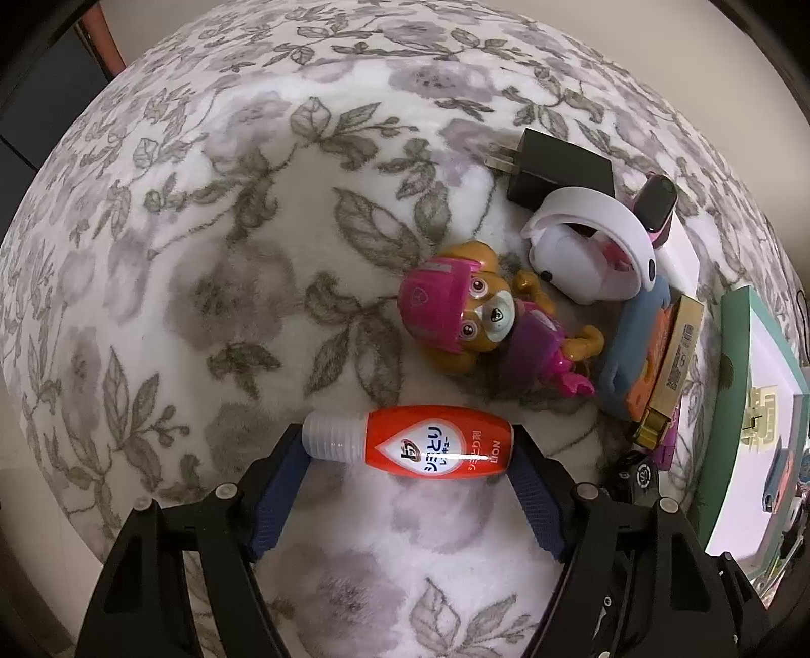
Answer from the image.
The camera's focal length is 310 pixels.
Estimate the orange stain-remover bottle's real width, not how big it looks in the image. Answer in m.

Around 0.024 m.

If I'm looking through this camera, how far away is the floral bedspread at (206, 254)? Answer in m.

Around 0.125 m.

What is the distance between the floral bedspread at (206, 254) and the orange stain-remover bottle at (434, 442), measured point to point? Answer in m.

Around 0.134 m.

